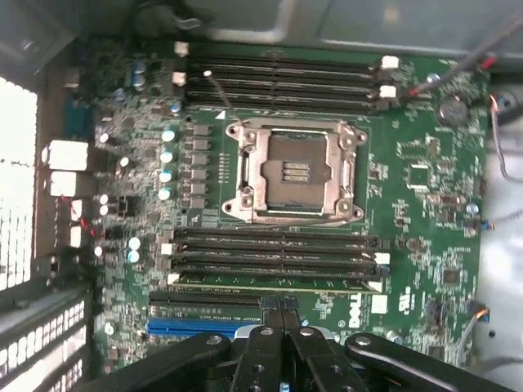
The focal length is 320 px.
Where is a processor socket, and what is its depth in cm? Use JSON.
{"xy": [294, 171], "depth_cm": 23.4}
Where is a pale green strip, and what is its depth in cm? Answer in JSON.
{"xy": [274, 286], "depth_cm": 23.5}
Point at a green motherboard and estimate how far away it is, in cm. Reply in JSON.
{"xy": [425, 205], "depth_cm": 24.0}
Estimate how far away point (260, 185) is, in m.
0.23
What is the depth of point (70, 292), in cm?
20.9
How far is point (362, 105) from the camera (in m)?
0.23
